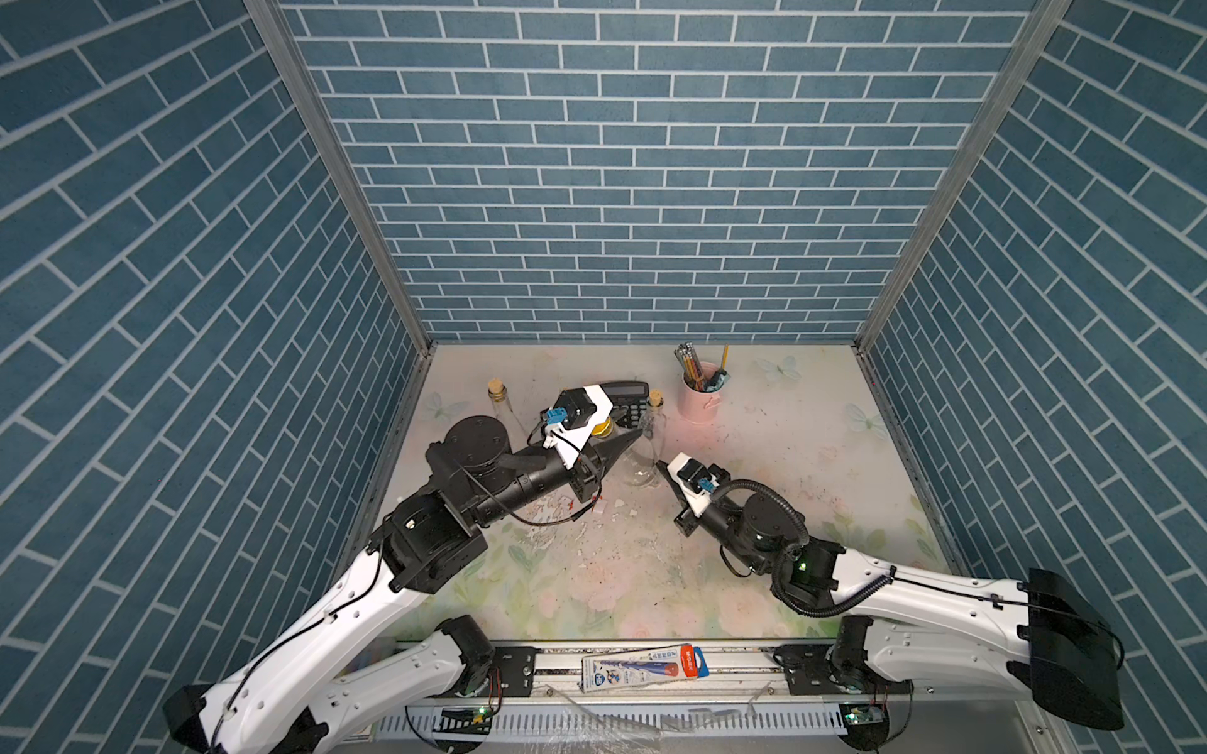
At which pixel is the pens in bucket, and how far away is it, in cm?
(685, 353), 97.0 cm
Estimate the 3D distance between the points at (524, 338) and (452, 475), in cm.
90.0
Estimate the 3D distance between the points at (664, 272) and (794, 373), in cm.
42.4
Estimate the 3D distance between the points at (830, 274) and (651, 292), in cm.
42.6
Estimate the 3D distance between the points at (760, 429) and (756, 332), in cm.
30.7
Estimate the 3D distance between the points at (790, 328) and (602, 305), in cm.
50.7
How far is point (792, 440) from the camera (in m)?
1.05
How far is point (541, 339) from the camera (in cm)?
127.8
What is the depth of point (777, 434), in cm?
106.4
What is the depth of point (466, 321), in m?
1.22
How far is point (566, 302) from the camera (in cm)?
117.1
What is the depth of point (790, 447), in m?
1.04
